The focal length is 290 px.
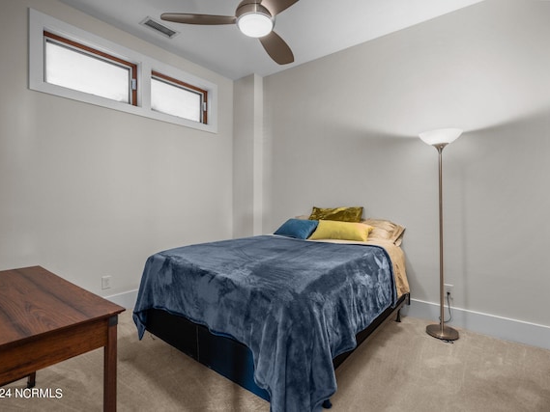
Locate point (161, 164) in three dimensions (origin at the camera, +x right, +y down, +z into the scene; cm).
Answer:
(-130, -48, 339)

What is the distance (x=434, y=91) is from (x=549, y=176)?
118 cm

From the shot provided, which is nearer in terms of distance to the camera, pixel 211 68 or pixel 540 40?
pixel 540 40

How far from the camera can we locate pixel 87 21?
2.79 metres

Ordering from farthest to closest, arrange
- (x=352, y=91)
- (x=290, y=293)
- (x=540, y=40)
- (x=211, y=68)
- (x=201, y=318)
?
(x=211, y=68)
(x=352, y=91)
(x=540, y=40)
(x=201, y=318)
(x=290, y=293)

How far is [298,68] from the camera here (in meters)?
3.73

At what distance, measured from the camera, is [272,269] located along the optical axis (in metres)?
1.73

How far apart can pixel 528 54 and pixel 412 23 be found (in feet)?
3.42

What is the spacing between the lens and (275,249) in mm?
2339

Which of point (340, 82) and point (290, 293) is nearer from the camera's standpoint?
point (290, 293)

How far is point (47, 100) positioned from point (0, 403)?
7.39 ft

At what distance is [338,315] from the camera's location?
1.58m

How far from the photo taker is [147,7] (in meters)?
2.67

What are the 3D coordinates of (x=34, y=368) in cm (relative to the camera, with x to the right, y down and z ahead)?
(-77, 52, 95)

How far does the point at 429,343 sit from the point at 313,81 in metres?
3.05

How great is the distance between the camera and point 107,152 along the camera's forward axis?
295cm

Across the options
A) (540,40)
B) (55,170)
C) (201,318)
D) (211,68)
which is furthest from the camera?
(211,68)

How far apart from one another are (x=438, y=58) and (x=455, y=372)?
2.64 m

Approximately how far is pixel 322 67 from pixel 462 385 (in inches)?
132

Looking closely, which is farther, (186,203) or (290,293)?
(186,203)

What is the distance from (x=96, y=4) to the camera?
2.66 metres

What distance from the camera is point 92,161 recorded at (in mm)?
2843

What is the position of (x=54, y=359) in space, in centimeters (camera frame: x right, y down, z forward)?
(-74, 52, 100)
